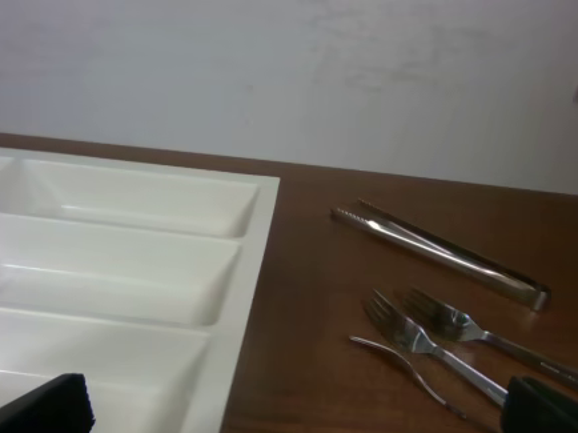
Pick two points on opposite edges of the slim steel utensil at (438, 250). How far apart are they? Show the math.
Actual span ≈ 18.4 cm
Opposite edges: (373, 220), (547, 300)
Apparent span = √((547 - 373)² + (300 - 220)²) = 192 px
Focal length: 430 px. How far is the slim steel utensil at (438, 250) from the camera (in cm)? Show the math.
Depth = focal length · actual span / apparent span = 430 · 18.4 / 192 = 41.2 cm
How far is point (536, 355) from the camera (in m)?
0.330
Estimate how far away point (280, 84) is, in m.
0.563
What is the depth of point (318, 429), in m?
0.264
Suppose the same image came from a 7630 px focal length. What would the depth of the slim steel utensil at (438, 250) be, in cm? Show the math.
Depth = focal length · actual span / apparent span = 7630 · 18.4 / 192 = 731.2 cm
